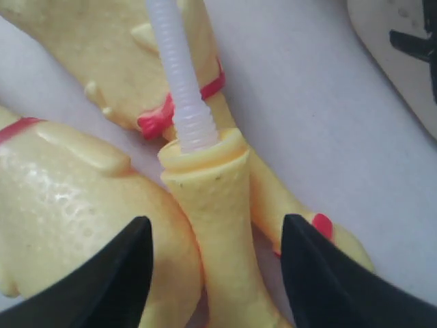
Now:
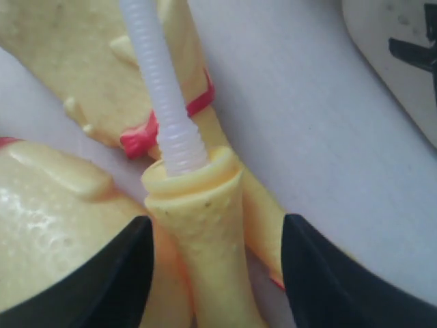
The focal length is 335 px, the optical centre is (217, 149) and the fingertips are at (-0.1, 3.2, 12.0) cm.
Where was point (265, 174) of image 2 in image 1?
[270, 158]
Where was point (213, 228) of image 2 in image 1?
[223, 200]
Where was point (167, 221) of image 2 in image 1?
[181, 193]
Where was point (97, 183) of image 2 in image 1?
[117, 161]
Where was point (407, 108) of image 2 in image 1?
[406, 98]
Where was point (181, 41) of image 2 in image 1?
[196, 30]
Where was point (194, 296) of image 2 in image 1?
[204, 264]
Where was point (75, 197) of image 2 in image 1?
[98, 173]
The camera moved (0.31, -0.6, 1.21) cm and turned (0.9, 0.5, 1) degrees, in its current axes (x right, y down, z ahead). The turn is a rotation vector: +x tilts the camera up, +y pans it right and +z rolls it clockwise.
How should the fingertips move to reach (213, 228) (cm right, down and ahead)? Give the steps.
In image 1: (223, 200)
Lens distortion: small
Without the rotation = (223, 200) rotated by (-0.9, -0.5, -1) degrees = (221, 205)
Parallax in y = 205 - 228 = -23 px
Pixels from centre = 205 - 149 = 56 px
Depth = (focal length × move down - pixels from centre × move ahead) / parallax = (335 × (-0.6) - 56 × 1.21) / (-23) = (-201 - 67.76) / (-23) = -268.76 / (-23) = 11.7 cm
Right of the camera = (x - centre x) × depth / focal length = (213 - 217) × 11.7 / 335 = -0.1 cm
Down from the camera = (y - centre y) × depth / focal length = (228 - 149) × 11.7 / 335 = 2.8 cm
Offset = (right, down, depth) - fingertips = (-0.1, 2.8, 11.7) - (-0.1, 3.2, 12.0) = (0.0, -0.4, -0.3) cm
Between the fingers? yes
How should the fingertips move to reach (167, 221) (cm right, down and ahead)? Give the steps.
In image 1: (181, 193)
Lens distortion: small
Without the rotation = (181, 193) rotated by (-0.9, -0.5, -1) degrees = (179, 199)
Parallax in y = 199 - 221 = -22 px
Pixels from centre = 199 - 149 = 50 px
Depth = (focal length × move down - pixels from centre × move ahead) / parallax = (335 × (-0.6) - 50 × 1.21) / (-22) = (-201 - 60.5) / (-22) = -261.5 / (-22) = 11.9 cm
Right of the camera = (x - centre x) × depth / focal length = (167 - 217) × 11.9 / 335 = -1.8 cm
Down from the camera = (y - centre y) × depth / focal length = (221 - 149) × 11.9 / 335 = 2.6 cm
Offset = (right, down, depth) - fingertips = (-1.8, 2.6, 11.9) - (-0.1, 3.2, 12.0) = (-1.7, -0.6, -0.1) cm
Between the fingers? yes
